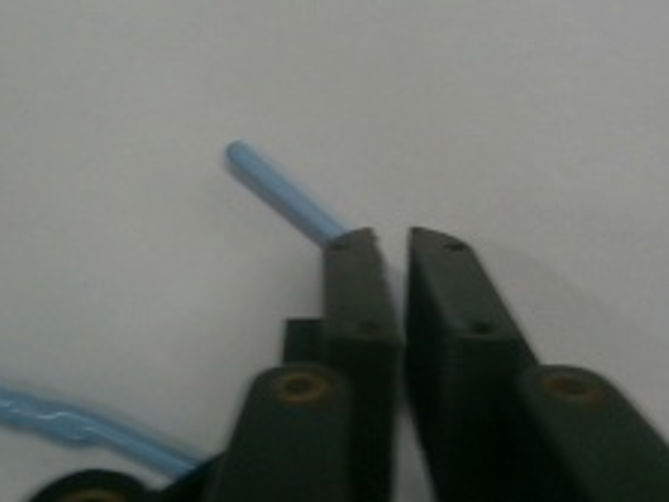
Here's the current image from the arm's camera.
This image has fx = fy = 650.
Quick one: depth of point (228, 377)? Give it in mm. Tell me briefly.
Seen from the camera, point (228, 377) lies at a depth of 107 millimetres.
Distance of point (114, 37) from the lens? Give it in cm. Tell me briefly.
Seen from the camera, point (114, 37) lies at a depth of 13.1 centimetres.
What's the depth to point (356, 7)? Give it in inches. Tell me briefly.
The camera sees point (356, 7) at a depth of 5.2 inches.
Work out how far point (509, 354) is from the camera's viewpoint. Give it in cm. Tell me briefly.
Measured from the camera, point (509, 354) is 7.4 centimetres away.
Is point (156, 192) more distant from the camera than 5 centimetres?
Yep
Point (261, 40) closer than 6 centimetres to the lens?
Nope
